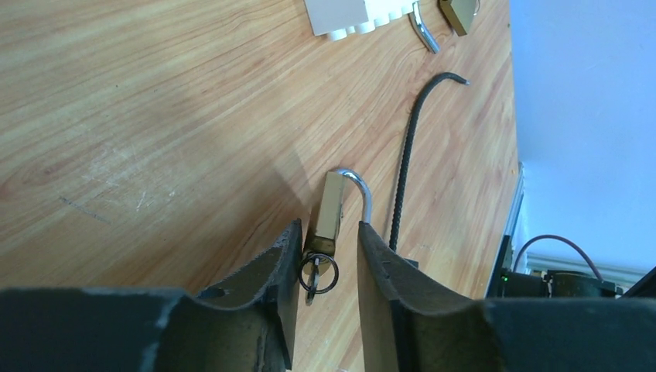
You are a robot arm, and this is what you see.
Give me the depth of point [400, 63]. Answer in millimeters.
239 mm
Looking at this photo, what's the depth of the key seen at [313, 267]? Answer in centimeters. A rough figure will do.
14 cm
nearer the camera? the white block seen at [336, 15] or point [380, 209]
the white block seen at [336, 15]
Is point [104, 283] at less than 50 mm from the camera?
no
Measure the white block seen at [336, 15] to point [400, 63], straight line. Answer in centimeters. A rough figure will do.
10 cm
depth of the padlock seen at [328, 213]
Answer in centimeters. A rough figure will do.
16 cm
